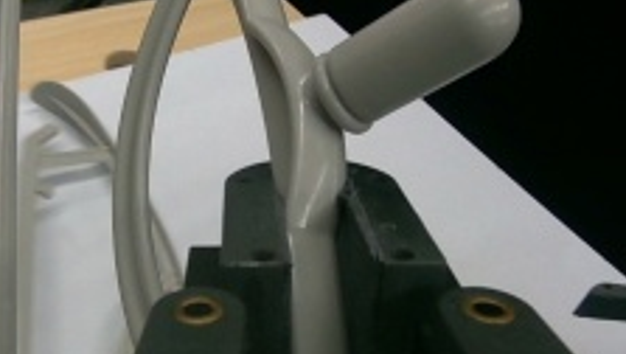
Measure how far the spot at column 63, row 167 and the spot at column 576, row 262 are from each other. Use cm.
As the crow flies, the spot at column 63, row 167 to the spot at column 576, row 262 is 44.5 centimetres.
Who is nearer to the camera, the spot at column 321, row 189 or the spot at column 63, row 167?
Between the spot at column 321, row 189 and the spot at column 63, row 167, the one that comes first in depth is the spot at column 321, row 189.
What distance is the spot at column 290, row 35 from the camera at? Use cm.
In camera coordinates, the spot at column 290, row 35 has a depth of 12.7 centimetres.
